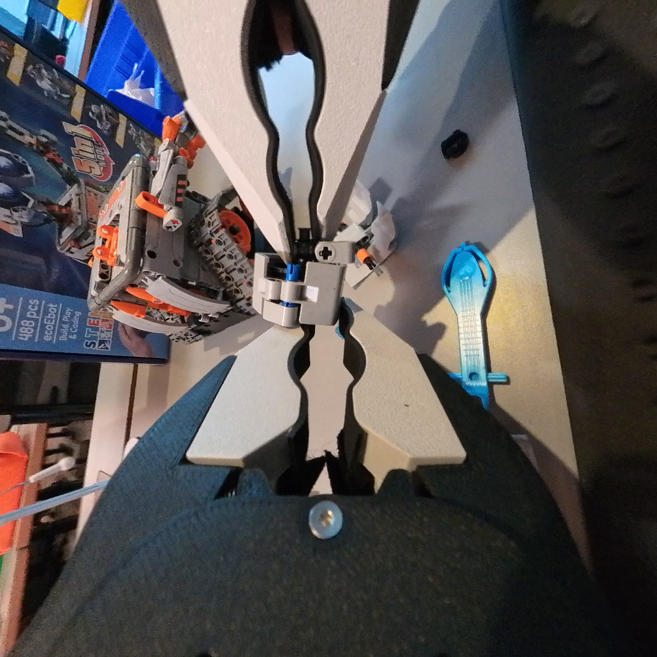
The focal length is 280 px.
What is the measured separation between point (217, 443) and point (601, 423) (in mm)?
141

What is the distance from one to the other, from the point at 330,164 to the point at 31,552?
214.4 centimetres

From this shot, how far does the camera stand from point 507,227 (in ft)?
0.498

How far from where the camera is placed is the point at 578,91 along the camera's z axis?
0.125 meters

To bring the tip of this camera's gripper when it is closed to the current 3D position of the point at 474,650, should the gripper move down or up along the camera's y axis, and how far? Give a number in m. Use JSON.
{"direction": "down", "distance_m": 0.058}

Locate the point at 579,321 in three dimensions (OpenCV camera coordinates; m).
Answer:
(0.107, -0.003, 0.117)

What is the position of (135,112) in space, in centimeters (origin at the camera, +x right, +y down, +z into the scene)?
(-26.2, -29.3, 37.3)

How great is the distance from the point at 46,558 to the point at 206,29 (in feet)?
7.440

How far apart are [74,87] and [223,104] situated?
404 millimetres

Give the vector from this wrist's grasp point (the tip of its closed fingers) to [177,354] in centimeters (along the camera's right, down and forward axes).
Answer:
(-19.4, 4.9, 20.2)

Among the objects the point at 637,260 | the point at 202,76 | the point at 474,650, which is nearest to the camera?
the point at 474,650

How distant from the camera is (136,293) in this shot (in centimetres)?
19.2

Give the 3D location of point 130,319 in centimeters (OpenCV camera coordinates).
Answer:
(-16.2, -0.7, 22.6)

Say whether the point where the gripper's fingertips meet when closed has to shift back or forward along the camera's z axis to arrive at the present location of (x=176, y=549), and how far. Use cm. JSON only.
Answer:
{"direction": "back", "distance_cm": 10.6}

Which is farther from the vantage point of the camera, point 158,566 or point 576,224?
point 576,224

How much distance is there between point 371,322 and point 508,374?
0.085 metres

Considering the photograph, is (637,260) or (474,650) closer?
(474,650)

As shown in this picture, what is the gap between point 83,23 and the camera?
1.613 metres

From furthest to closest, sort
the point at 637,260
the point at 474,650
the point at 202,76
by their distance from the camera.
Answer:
the point at 637,260 → the point at 202,76 → the point at 474,650

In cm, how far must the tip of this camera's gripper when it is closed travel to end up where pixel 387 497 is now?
11.0

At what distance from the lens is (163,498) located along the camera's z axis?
56 mm

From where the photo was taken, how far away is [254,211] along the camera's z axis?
0.107 m

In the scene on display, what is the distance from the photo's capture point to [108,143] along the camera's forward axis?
0.335 m

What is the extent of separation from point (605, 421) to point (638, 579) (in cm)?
5.3

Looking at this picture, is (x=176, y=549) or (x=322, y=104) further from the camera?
(x=322, y=104)

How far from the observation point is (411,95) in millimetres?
201

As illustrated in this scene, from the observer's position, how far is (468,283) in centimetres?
15.2
